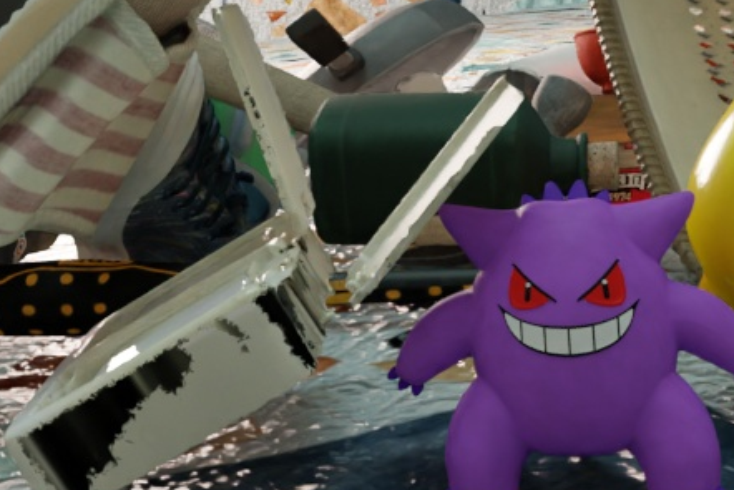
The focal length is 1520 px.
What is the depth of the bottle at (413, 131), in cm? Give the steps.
Endpoints: (310, 186), (587, 146)
Real size ≈ 12.4 cm
Size in the image = √((587 - 310)² + (186 - 146)²) = 280 px
Distance from the camera = focal length × real size / size in the image = 1520 × 12.4 / 280 = 67.3 cm
